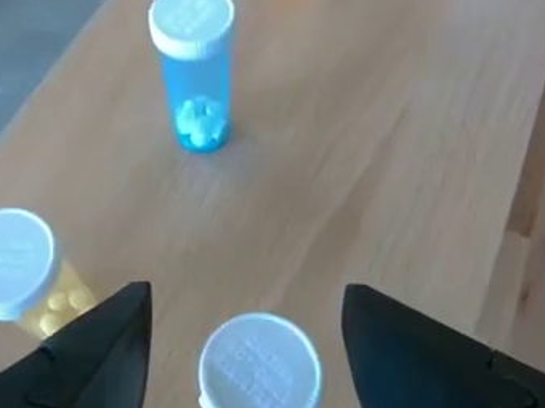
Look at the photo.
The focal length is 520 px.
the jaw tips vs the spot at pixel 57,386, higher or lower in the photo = higher
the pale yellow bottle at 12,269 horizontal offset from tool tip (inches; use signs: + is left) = 2.3
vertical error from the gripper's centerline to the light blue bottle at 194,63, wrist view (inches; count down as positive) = -1.8
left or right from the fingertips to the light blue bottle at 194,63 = left
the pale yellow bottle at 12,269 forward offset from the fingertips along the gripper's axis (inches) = 0.7
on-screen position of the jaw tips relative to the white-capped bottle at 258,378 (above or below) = above
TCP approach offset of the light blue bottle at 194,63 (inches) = 3.0
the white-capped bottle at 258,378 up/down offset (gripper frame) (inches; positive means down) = 0.6
